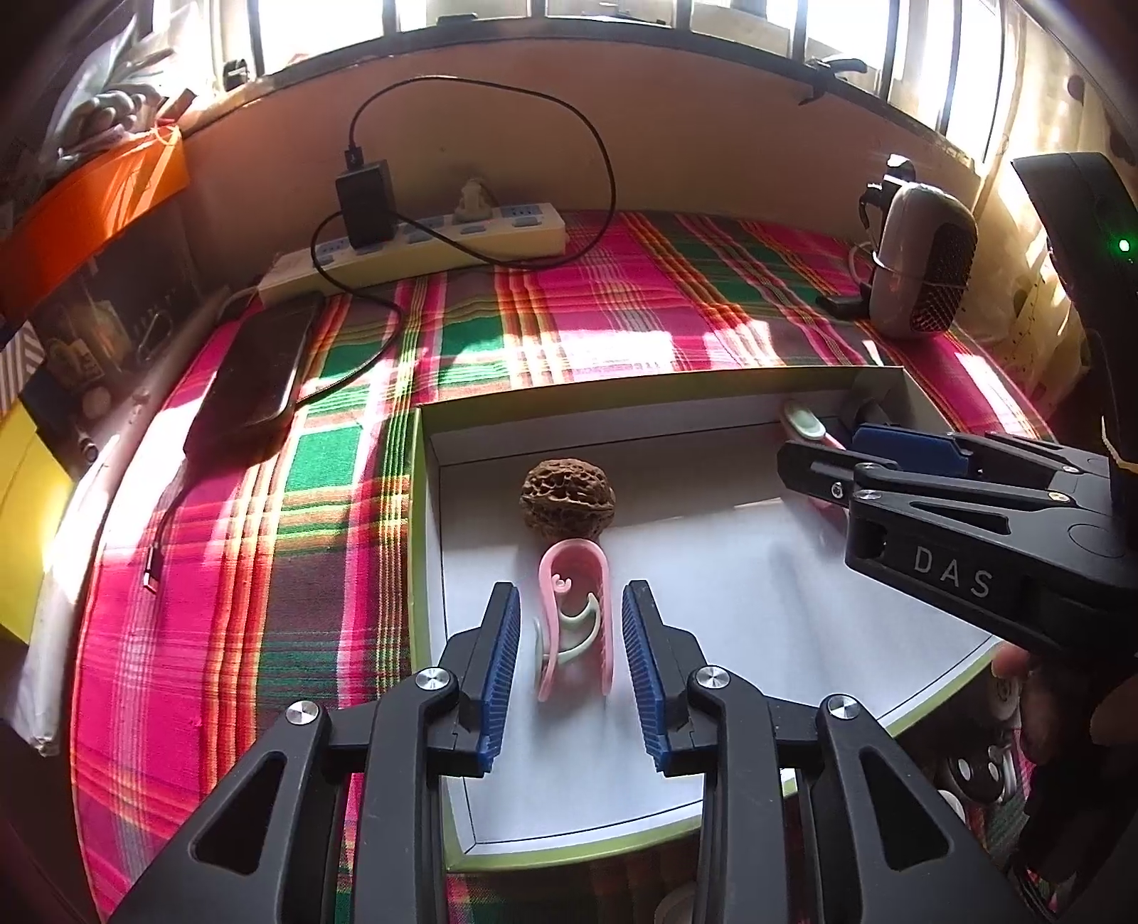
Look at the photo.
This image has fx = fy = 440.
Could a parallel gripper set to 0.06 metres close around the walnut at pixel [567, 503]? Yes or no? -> Yes.
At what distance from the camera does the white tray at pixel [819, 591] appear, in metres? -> 0.146 metres or so.
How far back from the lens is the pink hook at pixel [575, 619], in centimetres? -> Roughly 12.7 centimetres.
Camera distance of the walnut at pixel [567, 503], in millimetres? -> Around 139 millimetres.
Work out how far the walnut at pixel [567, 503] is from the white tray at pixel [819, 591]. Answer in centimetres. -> Looks like 10.3 centimetres.
